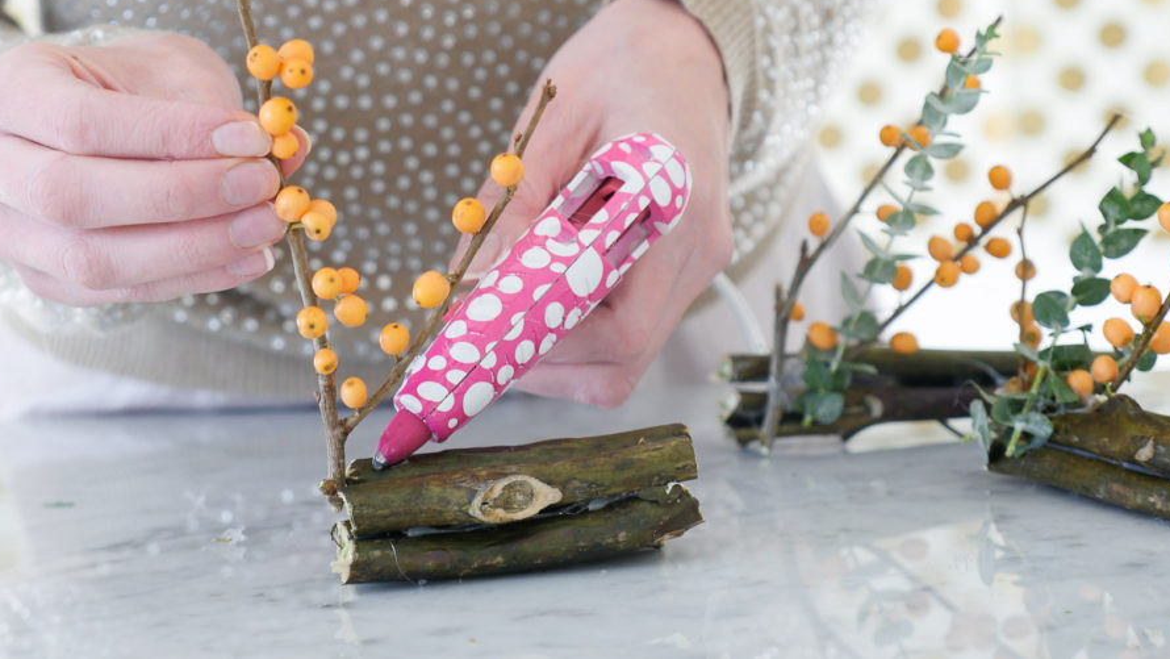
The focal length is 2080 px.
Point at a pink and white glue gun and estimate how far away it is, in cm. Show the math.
Position in the image: (540, 290)
Edges: (376, 463), (671, 145)
Size in the image = sqrt((671 - 376)^2 + (463 - 145)^2) = 434 px
Actual size: about 12.5 cm
Distance = focal length * actual size / size in the image = 2080 * 12.5 / 434 = 59.9 cm
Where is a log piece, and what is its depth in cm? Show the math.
Position in the image: (521, 542)
Edges: (333, 566), (700, 516)
Size in the image = sqrt((700 - 333)^2 + (566 - 516)^2) = 370 px
Actual size: about 10.3 cm
Distance = focal length * actual size / size in the image = 2080 * 10.3 / 370 = 57.9 cm
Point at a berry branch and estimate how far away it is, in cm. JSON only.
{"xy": [325, 221], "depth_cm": 56.8}
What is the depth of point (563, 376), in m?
0.665
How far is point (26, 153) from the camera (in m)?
0.626
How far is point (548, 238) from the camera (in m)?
0.603
